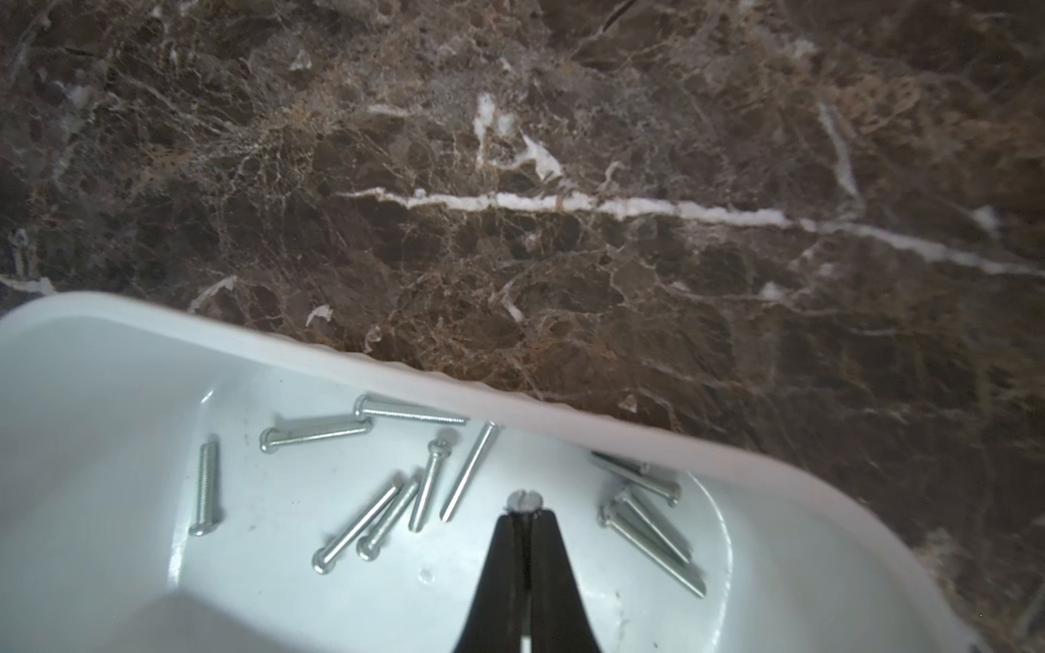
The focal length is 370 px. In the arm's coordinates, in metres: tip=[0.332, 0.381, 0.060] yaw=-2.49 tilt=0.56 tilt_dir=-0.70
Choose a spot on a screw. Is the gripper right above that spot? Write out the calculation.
Screw: at (437, 447)
Spot straight below the gripper: (535, 483)
Gap right in the picture ≈ -0.037 m
Gap up in the picture ≈ 0.011 m
Picture right, in the arm's axes = (cos(yaw), sin(yaw)) = (cos(-2.49), sin(-2.49)) = (-0.795, -0.606)
Picture up, in the arm's axes = (-sin(yaw), cos(yaw)) = (0.606, -0.795)
Move = gap right × picture right + gap up × picture up = -0.037 × (-0.795, -0.606) + 0.011 × (0.606, -0.795) = (0.036, 0.014) m
New position = tip + move = (0.332, 0.381) + (0.036, 0.014) = (0.368, 0.395) m
Distance to move = √(0.036² + 0.014²) = 0.039 m
Lined up (within 0.02 m)? 0.039 ≥ 0.02, so no
